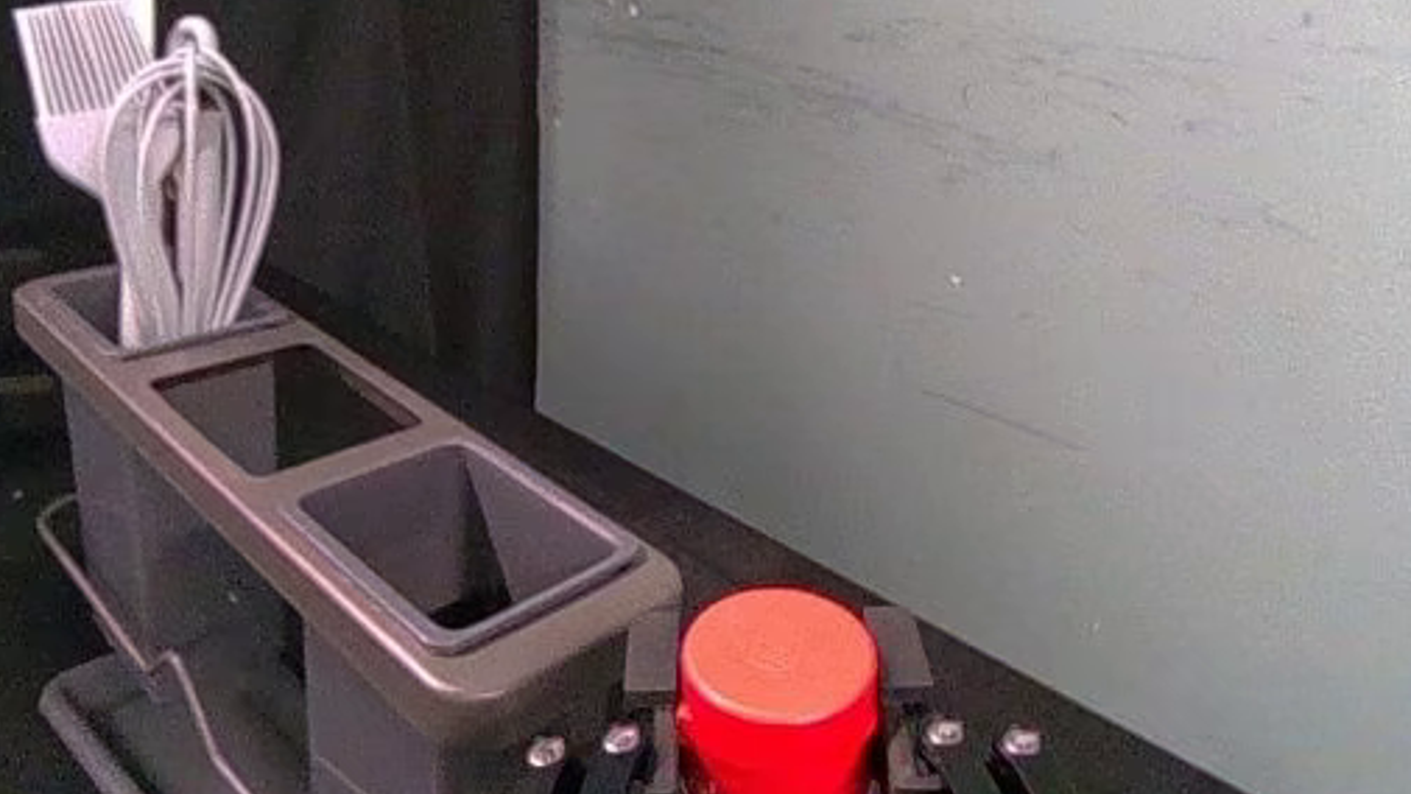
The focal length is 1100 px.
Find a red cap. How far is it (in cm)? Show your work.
Location: (775, 714)
Edges: (677, 715), (881, 715)
Span in the image = 881 - 677 = 204 px
True span ≈ 2.5 cm
Distance = focal length × true span / span in the image = 1100 × 2.5 / 204 = 13.5 cm
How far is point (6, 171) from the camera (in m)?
0.81
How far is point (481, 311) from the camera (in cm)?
103.1
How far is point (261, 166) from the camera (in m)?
0.31
